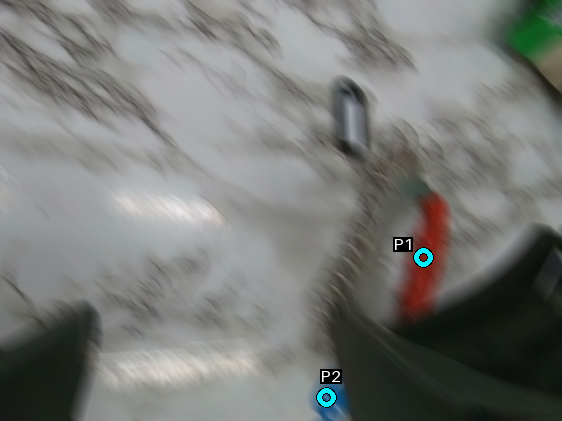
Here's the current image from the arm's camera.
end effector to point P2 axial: 0.033 m
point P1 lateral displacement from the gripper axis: 0.148 m to the right
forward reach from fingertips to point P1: 0.125 m
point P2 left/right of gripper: right
